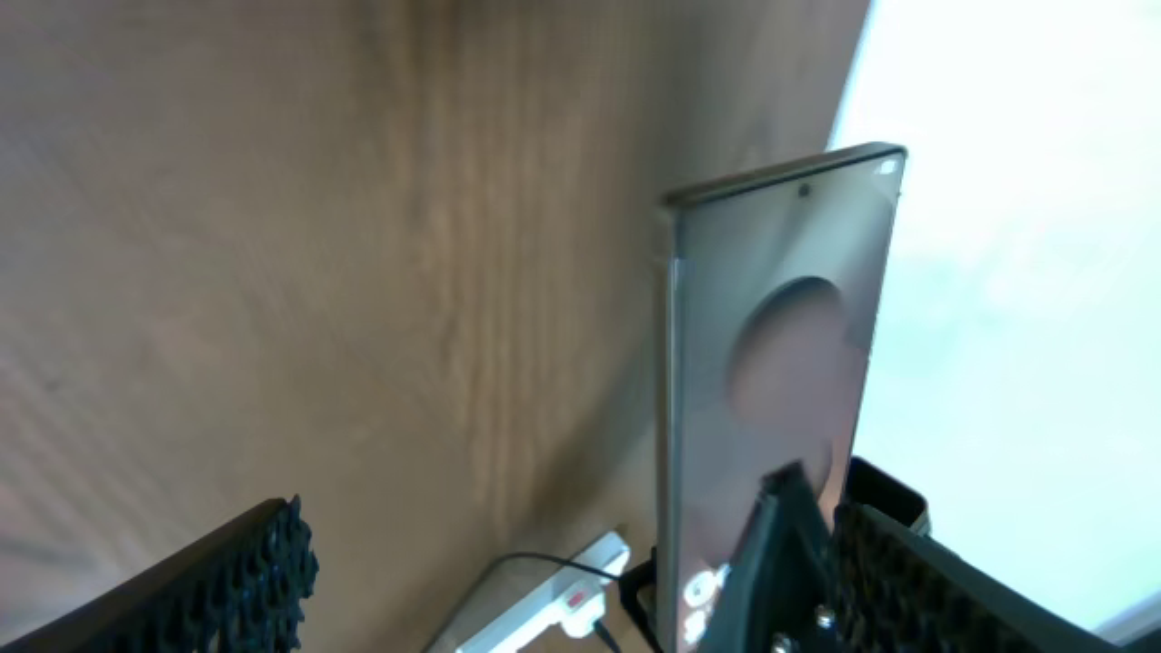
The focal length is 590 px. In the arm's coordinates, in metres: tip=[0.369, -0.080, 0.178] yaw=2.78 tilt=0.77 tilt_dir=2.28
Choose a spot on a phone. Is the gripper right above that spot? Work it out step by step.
Phone: pixel (775, 234)
Where the gripper would land: (217, 116)
Gap right in the picture ~ 0.080 m
Gap up in the picture ~ 0.008 m (measured in the arm's xy plane; from this camera angle, the point appears below the landing spot)
Picture right, in the arm's axes = (cos(yaw), sin(yaw)) = (cos(2.78), sin(2.78)) = (-0.935, 0.354)
Picture up, in the arm's axes = (-sin(yaw), cos(yaw)) = (-0.354, -0.935)
Move = gap right * picture right + gap up * picture up = 0.080 * (-0.935, 0.354) + 0.008 * (-0.354, -0.935) = (-0.078, 0.021) m
New position = tip + move = (0.369, -0.080) + (-0.078, 0.021) = (0.291, -0.059) m
Distance to move = sqrt((-0.078)**2 + 0.021**2) = 0.081 m
Lined up (within 0.02 m)? 0.081 >= 0.02, so no
